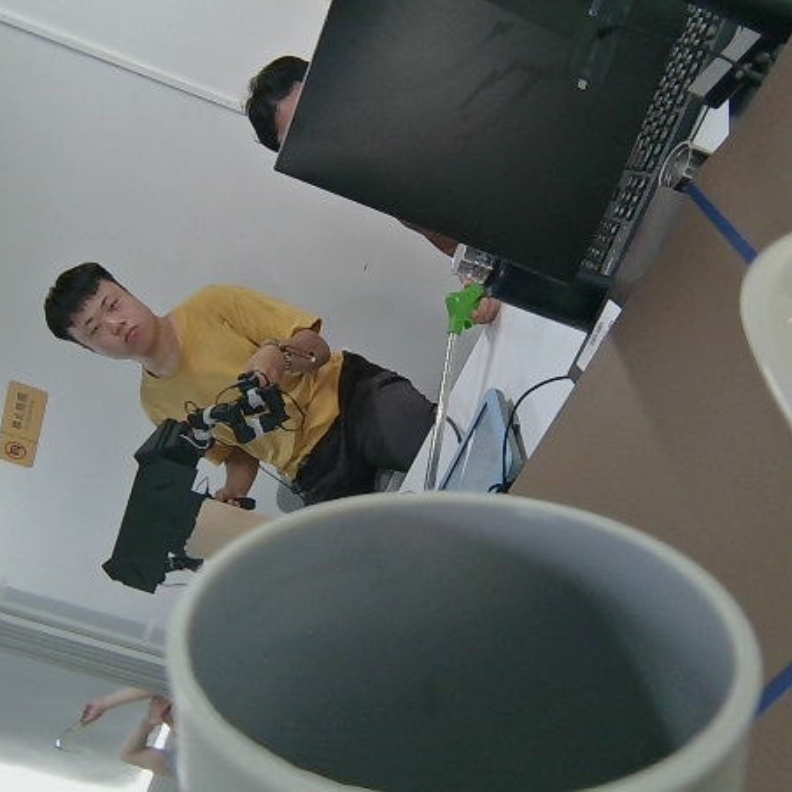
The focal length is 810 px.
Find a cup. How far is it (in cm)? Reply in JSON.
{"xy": [461, 652], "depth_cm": 15.6}
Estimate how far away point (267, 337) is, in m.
2.12
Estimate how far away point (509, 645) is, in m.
0.15
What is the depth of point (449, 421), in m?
1.54
